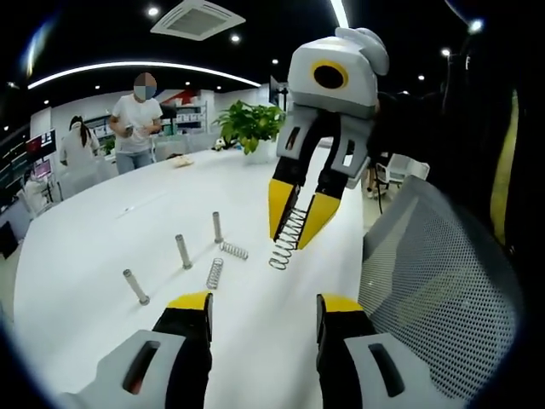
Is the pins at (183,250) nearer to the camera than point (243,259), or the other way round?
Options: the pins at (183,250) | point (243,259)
the pins at (183,250)
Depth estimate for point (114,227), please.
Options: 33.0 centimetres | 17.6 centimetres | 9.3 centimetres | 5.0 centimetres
33.0 centimetres
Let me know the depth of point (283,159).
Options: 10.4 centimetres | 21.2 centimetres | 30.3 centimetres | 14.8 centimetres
14.8 centimetres
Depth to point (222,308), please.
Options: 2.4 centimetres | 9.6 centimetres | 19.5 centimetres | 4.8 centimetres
19.5 centimetres
